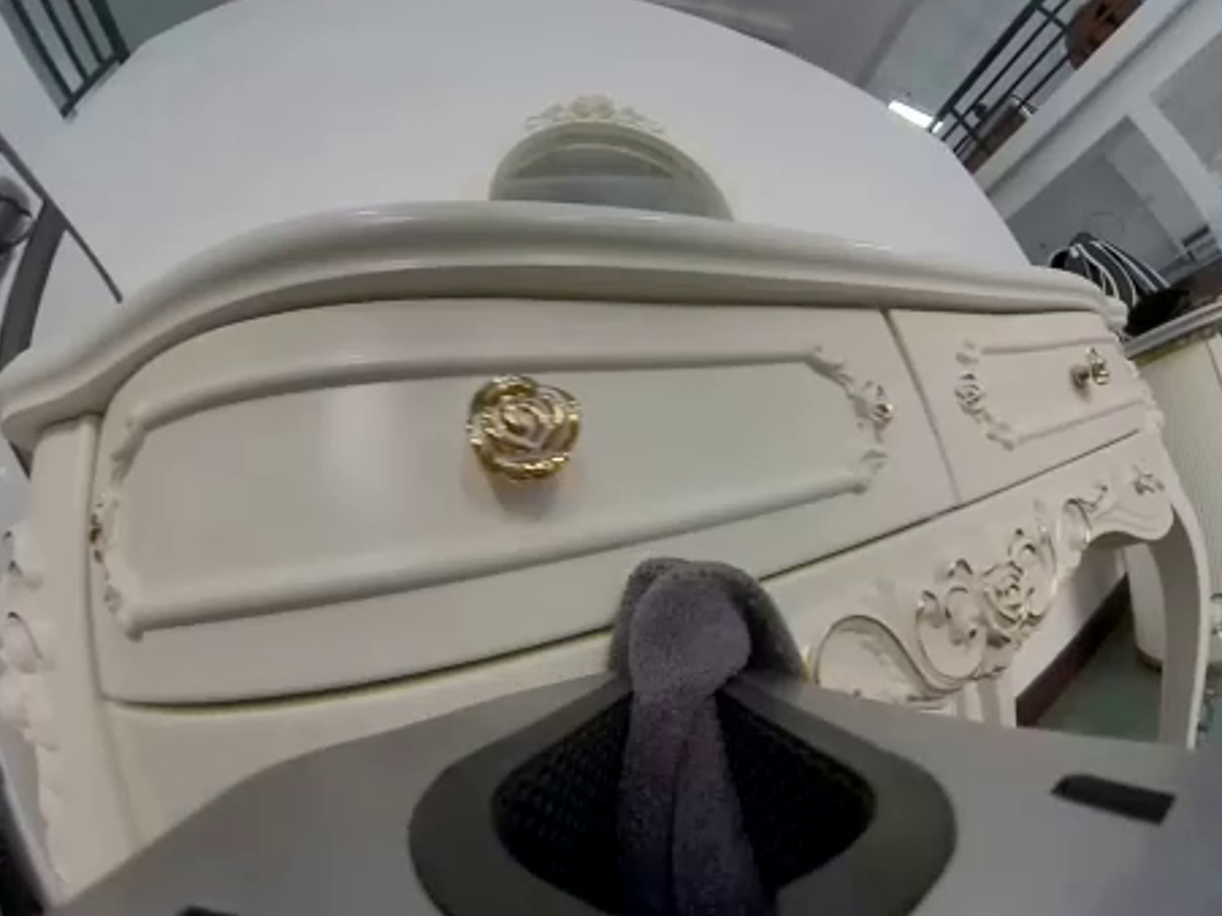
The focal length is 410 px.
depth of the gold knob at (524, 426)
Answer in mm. 104 millimetres
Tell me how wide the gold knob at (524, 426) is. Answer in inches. 1.2 inches
